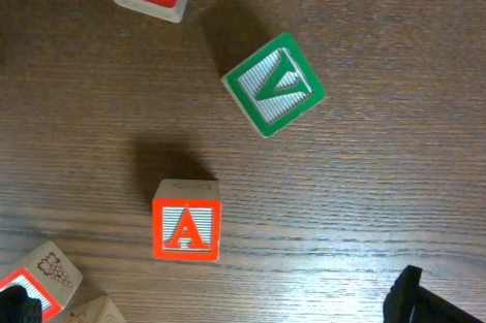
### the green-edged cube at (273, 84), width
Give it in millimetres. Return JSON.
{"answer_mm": 30}

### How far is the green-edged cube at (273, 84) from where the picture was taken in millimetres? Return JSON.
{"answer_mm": 133}

